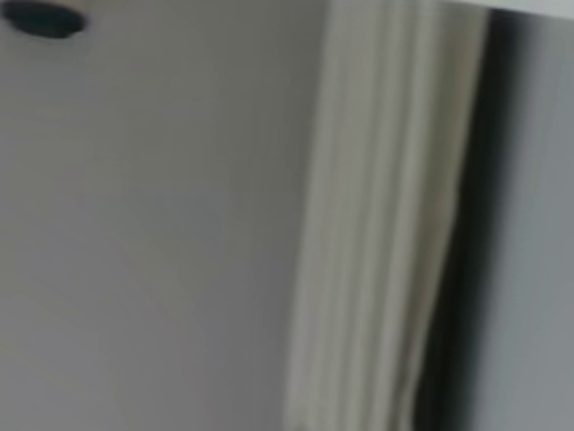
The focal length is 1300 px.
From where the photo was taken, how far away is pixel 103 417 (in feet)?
4.75

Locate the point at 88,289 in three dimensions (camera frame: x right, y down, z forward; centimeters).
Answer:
(-21.5, 8.0, 145.0)

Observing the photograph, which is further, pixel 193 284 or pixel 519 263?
pixel 193 284

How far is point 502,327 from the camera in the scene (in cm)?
107.0

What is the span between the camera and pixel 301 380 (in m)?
1.24

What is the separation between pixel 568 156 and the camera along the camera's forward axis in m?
0.96

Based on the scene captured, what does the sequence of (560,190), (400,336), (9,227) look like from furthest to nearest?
(9,227), (400,336), (560,190)

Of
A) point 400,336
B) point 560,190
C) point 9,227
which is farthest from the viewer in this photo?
point 9,227

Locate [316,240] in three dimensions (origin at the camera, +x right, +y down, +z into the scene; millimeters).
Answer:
(28, 23, 1231)

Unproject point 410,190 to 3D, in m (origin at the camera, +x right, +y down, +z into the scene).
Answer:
(0.105, -0.021, 1.104)

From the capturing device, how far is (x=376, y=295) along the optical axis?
3.747 feet

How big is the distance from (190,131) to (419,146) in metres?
0.43

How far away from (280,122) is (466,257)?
0.37m

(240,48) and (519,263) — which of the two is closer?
(519,263)

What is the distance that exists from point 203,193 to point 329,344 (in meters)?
0.33

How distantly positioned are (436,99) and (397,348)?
21.8 centimetres

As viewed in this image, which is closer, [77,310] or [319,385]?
[319,385]

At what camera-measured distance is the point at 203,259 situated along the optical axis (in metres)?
1.47

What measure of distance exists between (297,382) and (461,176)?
0.851 ft

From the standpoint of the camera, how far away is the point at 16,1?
4.550 feet

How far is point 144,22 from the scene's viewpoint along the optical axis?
4.796 feet

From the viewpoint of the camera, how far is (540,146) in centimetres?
102.3

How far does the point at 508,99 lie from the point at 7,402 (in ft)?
2.16
